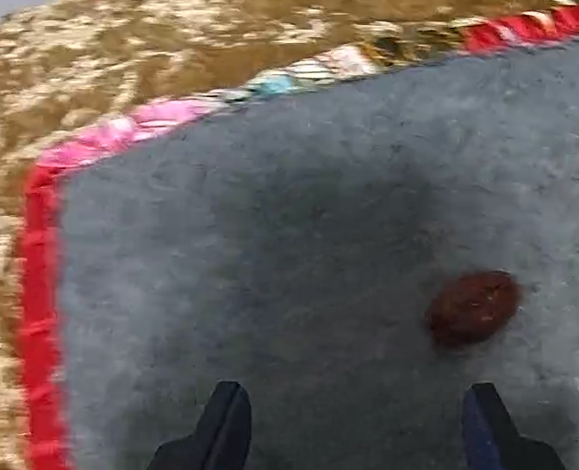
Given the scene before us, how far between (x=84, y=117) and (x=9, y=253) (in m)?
0.062

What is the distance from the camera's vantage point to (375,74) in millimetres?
185

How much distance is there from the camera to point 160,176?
0.176m

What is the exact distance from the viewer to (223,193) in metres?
0.170

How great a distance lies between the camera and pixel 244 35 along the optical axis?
211mm

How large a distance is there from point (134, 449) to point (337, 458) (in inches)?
2.18

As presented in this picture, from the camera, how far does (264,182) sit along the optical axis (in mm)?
171

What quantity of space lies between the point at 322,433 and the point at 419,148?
0.316 ft

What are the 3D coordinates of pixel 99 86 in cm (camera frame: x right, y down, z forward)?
(-8.0, -6.2, 20.7)

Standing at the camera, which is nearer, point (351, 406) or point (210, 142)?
point (351, 406)

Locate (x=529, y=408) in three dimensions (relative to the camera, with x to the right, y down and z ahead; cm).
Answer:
(6.6, 4.8, 13.2)

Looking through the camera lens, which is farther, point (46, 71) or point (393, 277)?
point (46, 71)

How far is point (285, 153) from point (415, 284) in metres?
0.061

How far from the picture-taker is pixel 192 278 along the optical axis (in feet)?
0.516

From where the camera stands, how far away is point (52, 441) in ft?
0.449

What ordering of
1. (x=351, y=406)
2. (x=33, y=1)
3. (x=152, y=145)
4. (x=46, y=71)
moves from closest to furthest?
(x=351, y=406)
(x=152, y=145)
(x=46, y=71)
(x=33, y=1)

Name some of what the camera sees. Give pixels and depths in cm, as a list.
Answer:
- dark red date (473, 306): 13.7 cm

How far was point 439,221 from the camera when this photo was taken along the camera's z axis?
0.524ft
